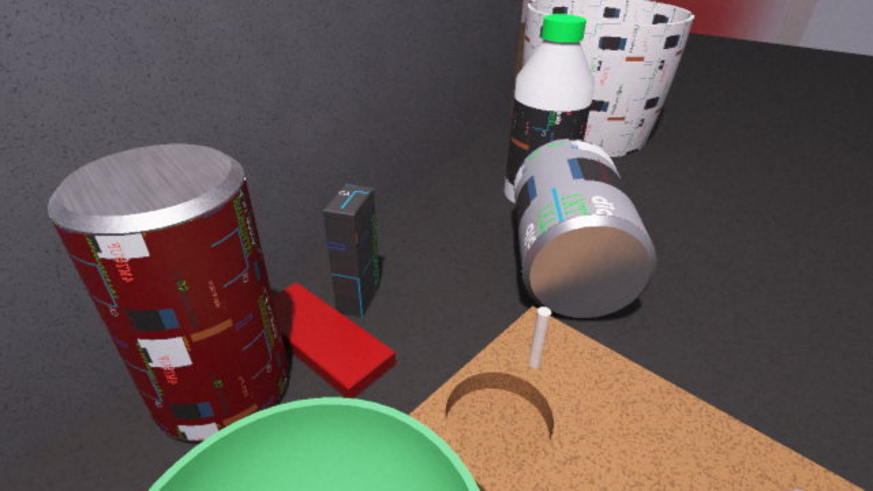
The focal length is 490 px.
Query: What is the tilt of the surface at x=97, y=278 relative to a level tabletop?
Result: 90 deg
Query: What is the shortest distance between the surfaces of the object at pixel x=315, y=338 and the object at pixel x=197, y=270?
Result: 0.4cm
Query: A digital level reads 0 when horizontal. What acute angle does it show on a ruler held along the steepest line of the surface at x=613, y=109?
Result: 84 deg
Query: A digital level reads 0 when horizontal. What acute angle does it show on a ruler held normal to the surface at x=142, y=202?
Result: 90 deg
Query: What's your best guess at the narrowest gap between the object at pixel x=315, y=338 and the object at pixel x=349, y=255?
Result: 0.5cm
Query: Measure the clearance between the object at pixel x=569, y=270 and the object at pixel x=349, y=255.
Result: 8.8cm
